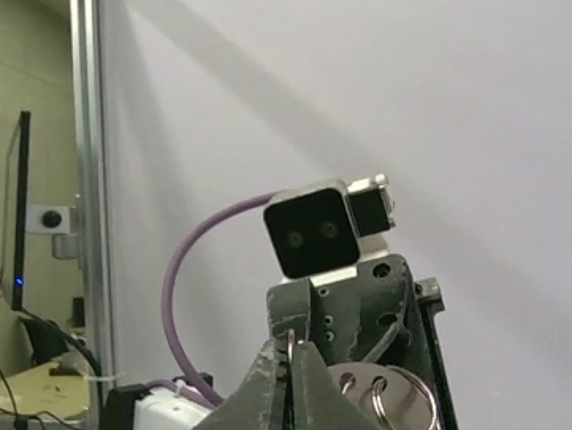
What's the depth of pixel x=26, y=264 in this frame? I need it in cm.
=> 63.9 cm
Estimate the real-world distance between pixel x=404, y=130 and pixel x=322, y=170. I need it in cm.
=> 10.7 cm
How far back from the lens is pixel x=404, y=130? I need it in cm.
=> 73.5 cm
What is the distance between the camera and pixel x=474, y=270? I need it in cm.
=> 71.5 cm
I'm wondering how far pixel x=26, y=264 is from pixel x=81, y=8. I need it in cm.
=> 33.9 cm
